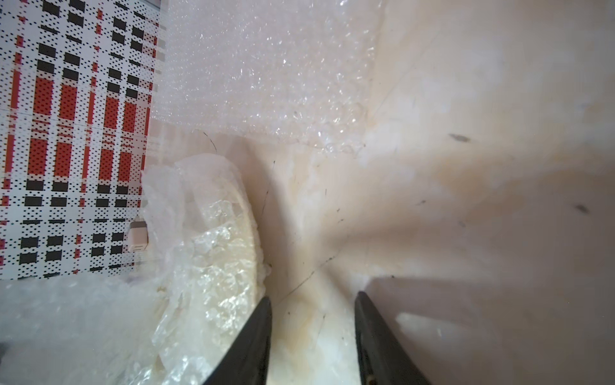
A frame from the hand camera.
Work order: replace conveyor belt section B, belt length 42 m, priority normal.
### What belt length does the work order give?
42 m

### So how far away from us is pixel x=414, y=191 in this picture?
The depth is 8.6 cm.

### What depth would a depth sensor at the camera report for the spot at x=266, y=66?
Roughly 16.1 cm.

### the depth at pixel x=79, y=230?
Roughly 50.5 cm from the viewpoint.

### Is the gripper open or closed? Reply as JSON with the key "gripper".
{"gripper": "open"}

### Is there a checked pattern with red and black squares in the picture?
Yes, along the left side.

### Depth comparison between pixel x=410, y=92 and pixel x=276, y=368: which is farther?
Pixel x=276, y=368 is more distant.

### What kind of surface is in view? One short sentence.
It's a smooth, cream-coloured surface with a marble-like pattern and a few dark marks.

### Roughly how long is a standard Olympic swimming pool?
50 metres

